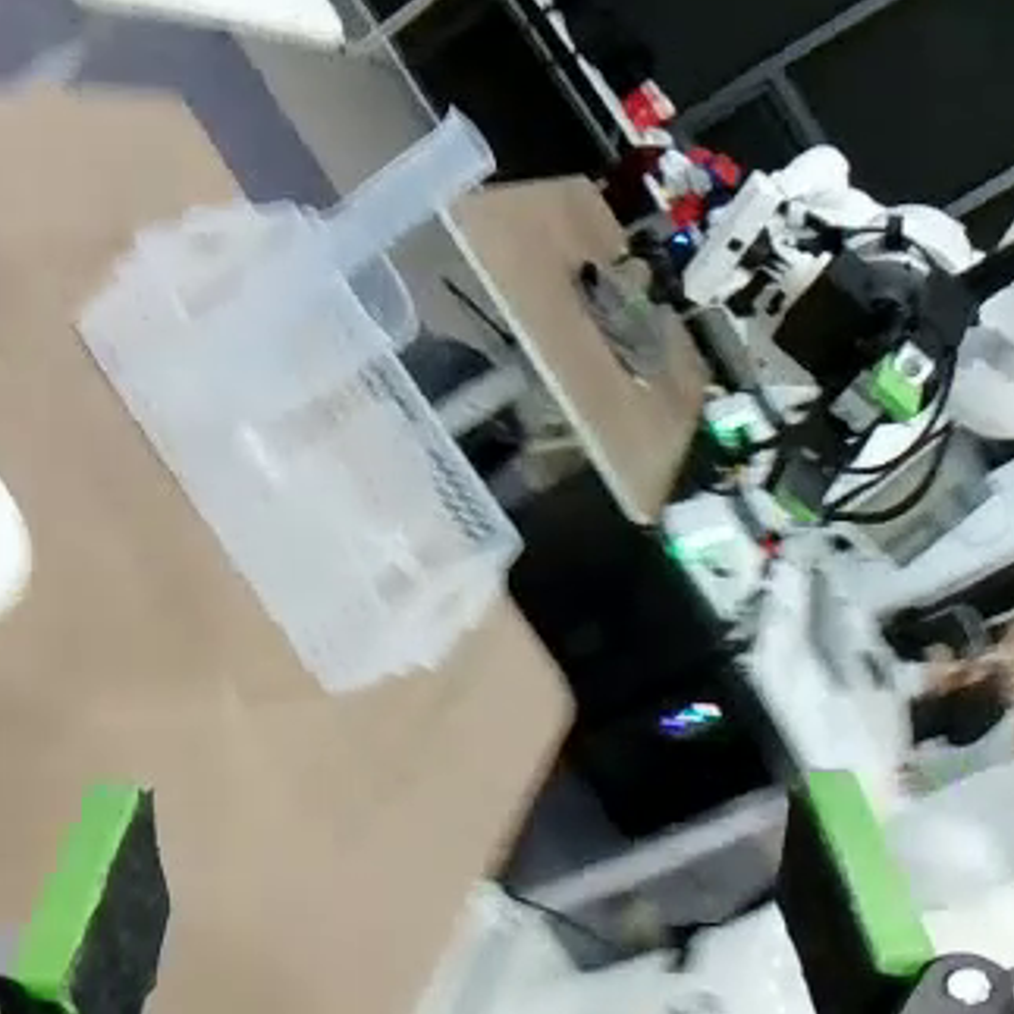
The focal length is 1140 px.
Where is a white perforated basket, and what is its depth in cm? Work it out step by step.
Position in the image: (221, 406)
Endpoints: (167, 228), (444, 654)
Apparent size = sqrt((444 - 167)**2 + (654 - 228)**2) = 508 px
True size ~ 29.9 cm
Depth = focal length * true size / apparent size = 1140 * 29.9 / 508 = 67.1 cm
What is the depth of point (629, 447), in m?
1.871
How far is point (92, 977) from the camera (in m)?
0.107
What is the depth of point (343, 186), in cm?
362.2
